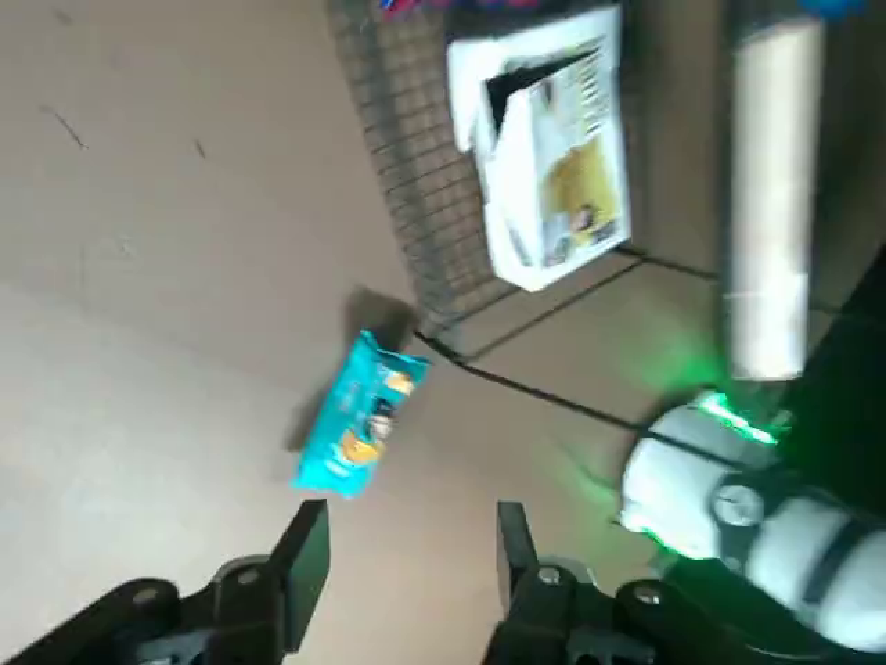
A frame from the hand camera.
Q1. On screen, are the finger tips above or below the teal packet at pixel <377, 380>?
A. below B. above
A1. A

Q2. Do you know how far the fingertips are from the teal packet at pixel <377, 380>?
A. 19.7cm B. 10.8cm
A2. A

